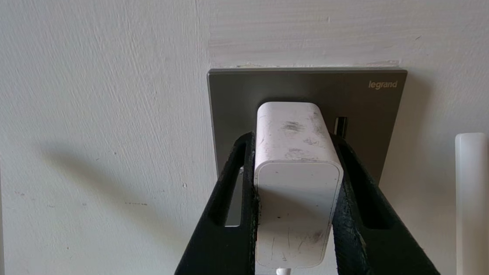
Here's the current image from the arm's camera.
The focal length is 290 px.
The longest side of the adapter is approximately 0.072m.
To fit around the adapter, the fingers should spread 0.030m.
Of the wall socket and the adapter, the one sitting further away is the wall socket.
